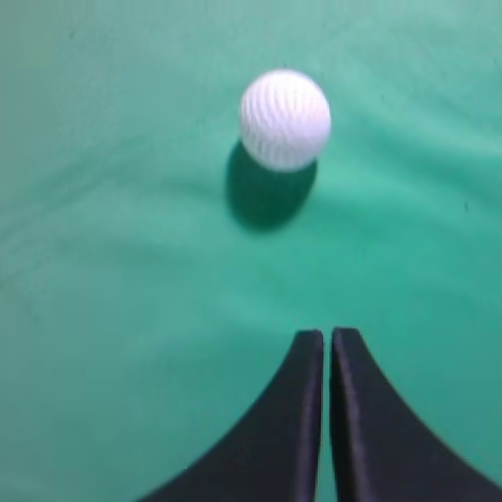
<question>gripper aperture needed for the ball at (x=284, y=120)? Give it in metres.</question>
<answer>0.037 metres</answer>
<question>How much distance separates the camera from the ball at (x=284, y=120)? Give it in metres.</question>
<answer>0.208 metres</answer>
